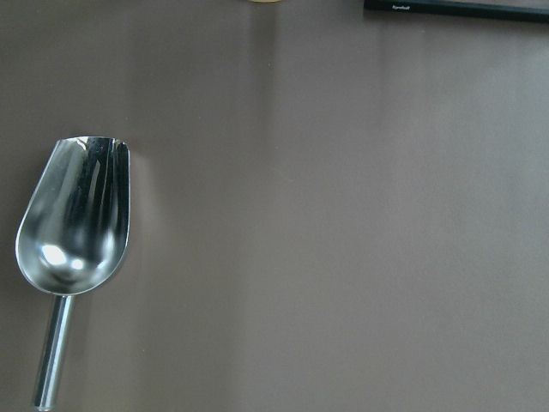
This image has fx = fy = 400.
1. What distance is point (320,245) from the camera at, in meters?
Its depth is about 0.373 meters.
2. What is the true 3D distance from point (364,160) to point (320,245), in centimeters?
9.0 centimeters
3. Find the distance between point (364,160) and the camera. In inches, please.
I'd say 14.7 inches.
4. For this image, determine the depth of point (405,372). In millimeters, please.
Around 367 millimeters.
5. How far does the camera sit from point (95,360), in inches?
Depth: 14.9 inches.
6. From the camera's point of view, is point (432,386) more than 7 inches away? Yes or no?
Yes.
